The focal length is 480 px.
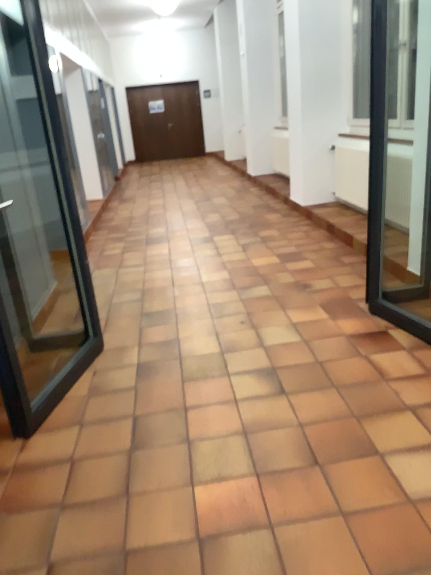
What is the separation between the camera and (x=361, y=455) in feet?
6.23

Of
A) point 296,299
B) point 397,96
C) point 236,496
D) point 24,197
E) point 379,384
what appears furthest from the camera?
point 397,96

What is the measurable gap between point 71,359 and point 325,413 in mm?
1417

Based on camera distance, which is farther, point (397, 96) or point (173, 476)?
point (397, 96)

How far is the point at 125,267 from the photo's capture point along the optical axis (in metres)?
4.52

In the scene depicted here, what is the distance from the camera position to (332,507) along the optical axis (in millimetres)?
1678

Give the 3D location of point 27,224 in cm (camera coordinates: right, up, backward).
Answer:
(-117, 35, -301)

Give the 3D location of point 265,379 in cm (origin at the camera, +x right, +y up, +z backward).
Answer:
(26, -51, -250)

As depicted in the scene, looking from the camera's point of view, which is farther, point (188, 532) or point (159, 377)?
point (159, 377)

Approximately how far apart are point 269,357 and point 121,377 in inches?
32.7

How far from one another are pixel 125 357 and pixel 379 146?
6.35 feet

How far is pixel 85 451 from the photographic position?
6.85ft

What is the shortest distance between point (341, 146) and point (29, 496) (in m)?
4.33

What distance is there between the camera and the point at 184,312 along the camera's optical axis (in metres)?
3.45

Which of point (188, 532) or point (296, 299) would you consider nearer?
point (188, 532)

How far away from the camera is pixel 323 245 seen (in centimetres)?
466

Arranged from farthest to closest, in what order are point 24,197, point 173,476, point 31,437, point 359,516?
1. point 24,197
2. point 31,437
3. point 173,476
4. point 359,516

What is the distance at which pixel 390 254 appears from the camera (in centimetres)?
403

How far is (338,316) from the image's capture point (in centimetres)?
313

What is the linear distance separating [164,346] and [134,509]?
1.31 m

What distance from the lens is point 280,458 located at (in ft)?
6.36

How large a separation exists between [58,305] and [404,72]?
11.5 feet

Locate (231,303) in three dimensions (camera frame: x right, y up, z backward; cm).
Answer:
(12, -16, -352)
